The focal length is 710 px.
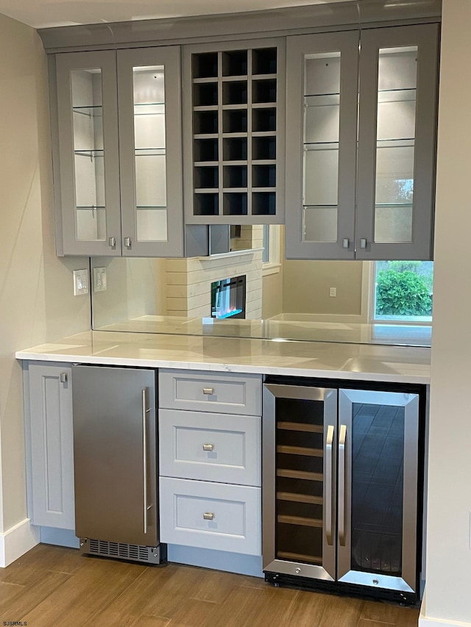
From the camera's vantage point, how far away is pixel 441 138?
7.56 feet

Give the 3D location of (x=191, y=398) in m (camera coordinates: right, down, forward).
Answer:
(-0.18, 0.35, 2.99)

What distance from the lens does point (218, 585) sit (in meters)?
2.97

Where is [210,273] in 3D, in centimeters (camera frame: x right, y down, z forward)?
(-12, -20, 351)

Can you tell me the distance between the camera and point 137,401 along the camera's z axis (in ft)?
9.96

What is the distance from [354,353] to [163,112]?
4.53ft

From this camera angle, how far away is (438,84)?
9.44 feet

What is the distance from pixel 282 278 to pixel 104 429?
3.52ft

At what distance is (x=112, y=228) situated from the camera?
339cm

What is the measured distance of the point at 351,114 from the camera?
2.99m

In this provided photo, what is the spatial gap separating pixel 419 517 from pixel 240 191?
5.15ft

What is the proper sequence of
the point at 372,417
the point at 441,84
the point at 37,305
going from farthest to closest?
1. the point at 37,305
2. the point at 372,417
3. the point at 441,84

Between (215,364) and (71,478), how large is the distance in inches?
35.6

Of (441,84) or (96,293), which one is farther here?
(96,293)

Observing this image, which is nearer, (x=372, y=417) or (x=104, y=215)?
(x=372, y=417)

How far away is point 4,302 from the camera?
10.2 ft

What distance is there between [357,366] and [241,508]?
0.76 m

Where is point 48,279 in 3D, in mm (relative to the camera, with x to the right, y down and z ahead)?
(-894, -162, 3412)

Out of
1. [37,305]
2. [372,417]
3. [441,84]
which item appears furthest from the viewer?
[37,305]

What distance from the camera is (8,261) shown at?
10.2 feet

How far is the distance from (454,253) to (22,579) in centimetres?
221

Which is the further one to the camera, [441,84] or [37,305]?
[37,305]

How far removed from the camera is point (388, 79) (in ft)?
9.65
